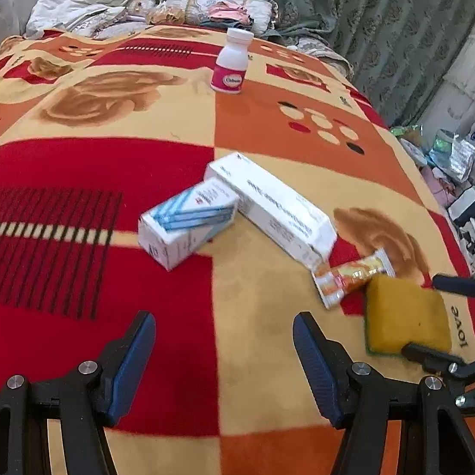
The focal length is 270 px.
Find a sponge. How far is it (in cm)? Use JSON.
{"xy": [405, 316], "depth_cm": 16.9}
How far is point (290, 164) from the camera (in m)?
0.278
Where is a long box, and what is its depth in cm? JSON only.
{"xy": [270, 209], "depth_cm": 20.6}
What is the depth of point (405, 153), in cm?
43.3
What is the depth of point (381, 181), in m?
0.318
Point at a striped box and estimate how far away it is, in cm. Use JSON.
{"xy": [184, 224], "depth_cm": 16.5}
